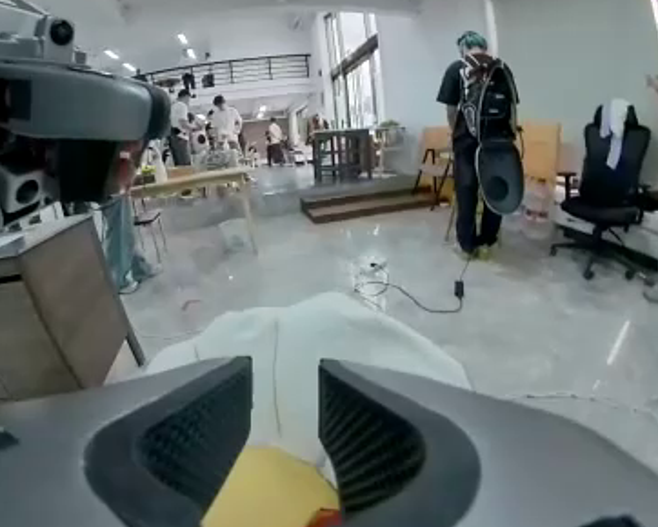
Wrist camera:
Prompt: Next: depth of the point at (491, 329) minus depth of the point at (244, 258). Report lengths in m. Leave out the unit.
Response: -0.90

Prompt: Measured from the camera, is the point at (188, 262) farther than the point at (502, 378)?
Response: Yep

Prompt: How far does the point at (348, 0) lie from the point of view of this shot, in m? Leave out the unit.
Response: 2.44

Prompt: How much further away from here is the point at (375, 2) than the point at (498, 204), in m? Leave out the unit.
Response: 1.00

